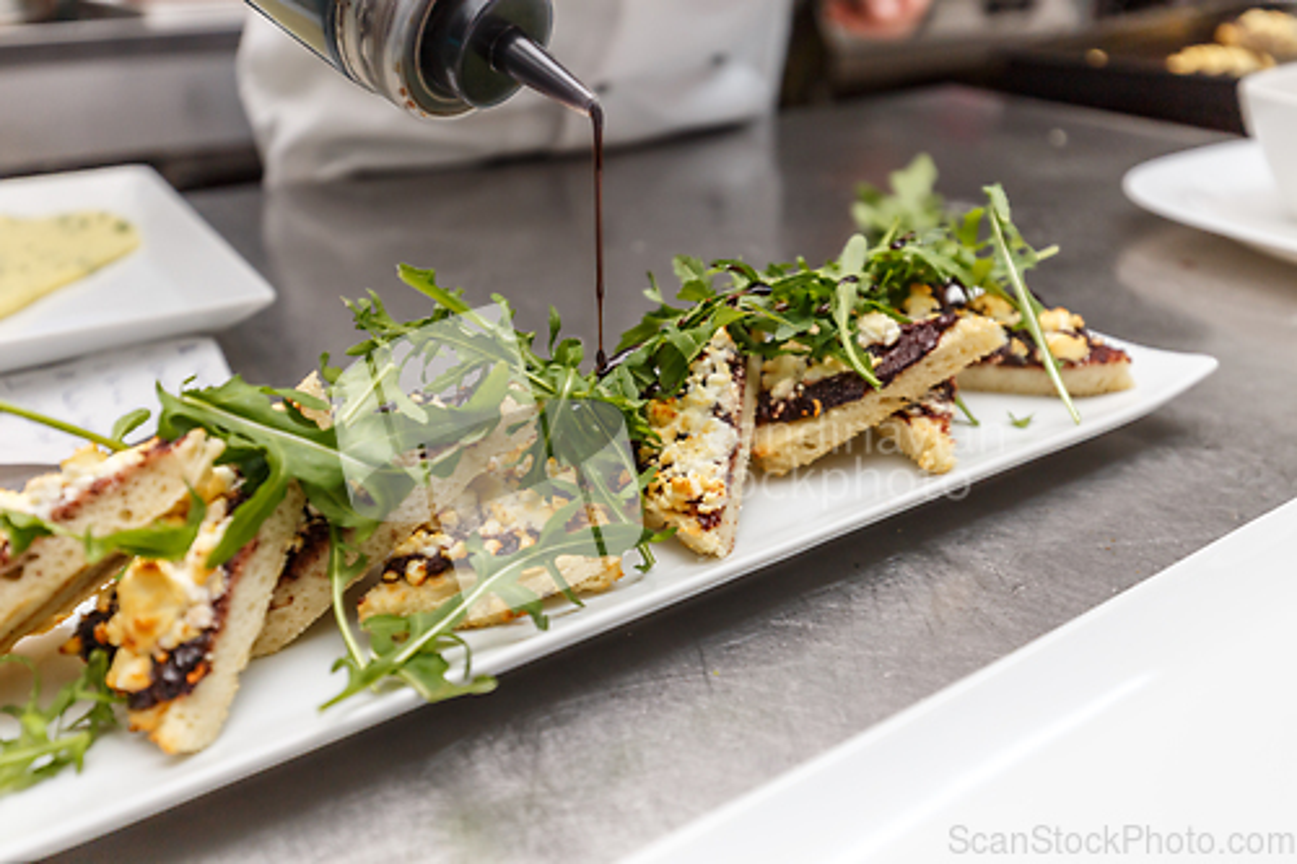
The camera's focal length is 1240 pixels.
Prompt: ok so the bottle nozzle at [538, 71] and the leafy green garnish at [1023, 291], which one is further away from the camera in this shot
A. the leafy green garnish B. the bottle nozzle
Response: A

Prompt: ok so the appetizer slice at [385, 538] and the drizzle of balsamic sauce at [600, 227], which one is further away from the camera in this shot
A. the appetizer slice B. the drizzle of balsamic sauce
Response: B

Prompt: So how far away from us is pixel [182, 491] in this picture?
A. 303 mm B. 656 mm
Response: A

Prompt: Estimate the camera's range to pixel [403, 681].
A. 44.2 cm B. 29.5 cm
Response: B

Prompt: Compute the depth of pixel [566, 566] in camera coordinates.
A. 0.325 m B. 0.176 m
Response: A

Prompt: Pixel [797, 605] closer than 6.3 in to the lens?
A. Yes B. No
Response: B

